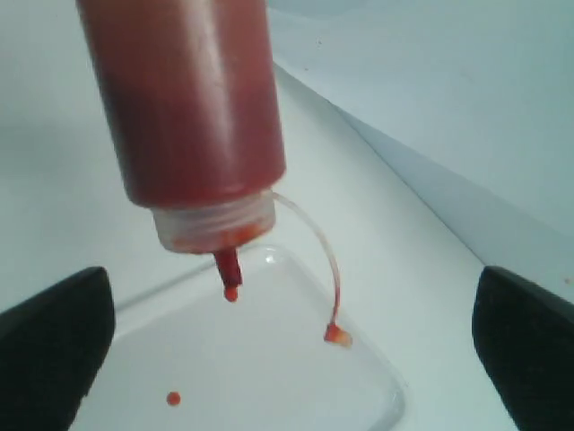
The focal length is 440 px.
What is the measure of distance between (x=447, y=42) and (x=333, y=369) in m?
0.318

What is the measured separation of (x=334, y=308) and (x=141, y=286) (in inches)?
6.81

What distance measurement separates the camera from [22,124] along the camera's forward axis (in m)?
0.476

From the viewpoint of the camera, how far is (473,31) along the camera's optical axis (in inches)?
15.75

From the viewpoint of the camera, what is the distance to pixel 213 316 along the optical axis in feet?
1.221

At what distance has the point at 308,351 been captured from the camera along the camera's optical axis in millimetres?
372

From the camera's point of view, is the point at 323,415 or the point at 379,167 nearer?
the point at 323,415

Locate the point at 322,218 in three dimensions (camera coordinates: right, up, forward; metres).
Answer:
(0.040, -0.022, 0.489)

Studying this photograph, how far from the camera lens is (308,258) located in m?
0.443

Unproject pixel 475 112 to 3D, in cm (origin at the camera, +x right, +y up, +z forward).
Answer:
(17.8, 8.1, 41.8)

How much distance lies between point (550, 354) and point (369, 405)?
0.295 m

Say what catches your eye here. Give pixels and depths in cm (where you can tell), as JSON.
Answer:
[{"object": "bottle", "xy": [189, 100]}, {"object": "tethered tip cap", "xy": [338, 337], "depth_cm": 38.9}]

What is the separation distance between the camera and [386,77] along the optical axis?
1.645 feet

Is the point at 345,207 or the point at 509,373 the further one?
the point at 345,207

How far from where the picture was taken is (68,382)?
0.099 m

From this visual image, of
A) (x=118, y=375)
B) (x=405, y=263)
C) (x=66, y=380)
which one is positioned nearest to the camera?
(x=66, y=380)

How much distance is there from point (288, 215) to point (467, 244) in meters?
0.213

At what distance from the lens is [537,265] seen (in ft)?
1.470
